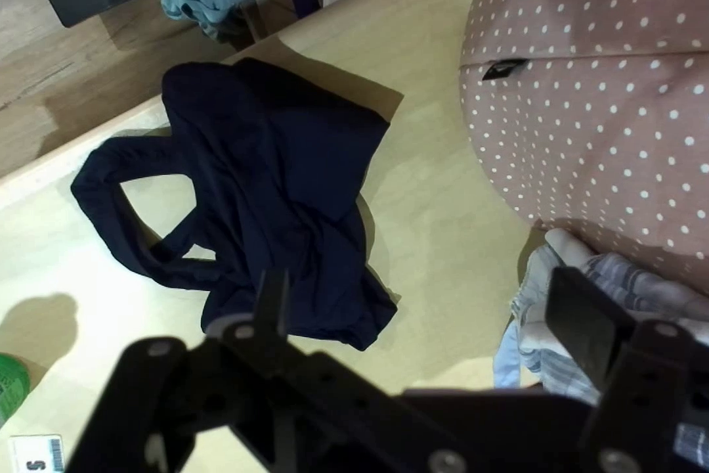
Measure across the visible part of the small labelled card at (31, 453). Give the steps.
Physical size ≈ 5.7 cm
Opposite edges: (9, 453), (63, 453)
Apparent size = 63 - 9 = 54 px
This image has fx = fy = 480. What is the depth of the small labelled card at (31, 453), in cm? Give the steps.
Distance from the camera = focal length * physical size / apparent size = 480 * 5.7 / 54 = 50.7 cm
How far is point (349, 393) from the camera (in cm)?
8.7
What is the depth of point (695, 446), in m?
0.245
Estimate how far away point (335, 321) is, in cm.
49.1
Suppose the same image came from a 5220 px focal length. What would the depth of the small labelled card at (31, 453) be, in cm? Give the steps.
Distance from the camera = focal length * physical size / apparent size = 5220 * 5.7 / 54 = 551.0 cm
